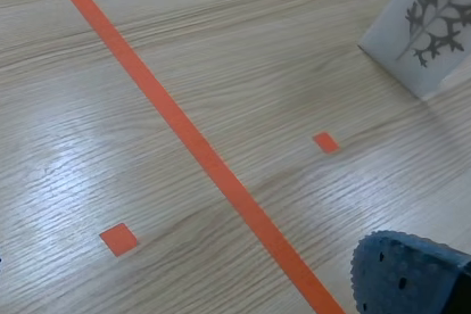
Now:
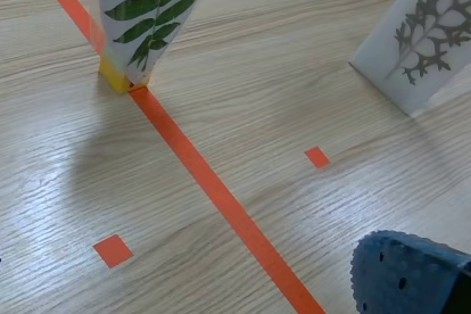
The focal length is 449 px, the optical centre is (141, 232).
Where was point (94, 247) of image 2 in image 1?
[101, 236]
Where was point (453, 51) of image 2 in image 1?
[466, 31]
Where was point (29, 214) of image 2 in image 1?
[34, 203]
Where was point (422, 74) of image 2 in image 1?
[434, 55]
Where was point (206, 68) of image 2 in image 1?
[212, 53]
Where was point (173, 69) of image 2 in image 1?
[178, 55]
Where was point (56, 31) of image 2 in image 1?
[59, 17]
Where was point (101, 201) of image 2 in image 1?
[107, 190]
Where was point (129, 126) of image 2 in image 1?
[134, 114]
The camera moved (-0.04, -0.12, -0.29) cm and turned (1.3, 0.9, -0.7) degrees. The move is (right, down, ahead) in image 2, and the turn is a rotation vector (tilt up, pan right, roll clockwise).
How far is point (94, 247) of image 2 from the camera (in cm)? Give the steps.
In image 1: (101, 236)
Lens distortion: small
Corrected for the turn = (101, 236) rotated by (-1.3, -0.9, 0.7) degrees = (94, 246)
Shift in y = 246 - 247 = -1 px, too small to triangulate
Estimated depth ~ 30.1 cm
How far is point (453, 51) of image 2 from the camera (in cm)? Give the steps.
In image 1: (466, 31)
Lens distortion: too large to triangulate
Estimated depth ~ 40.2 cm
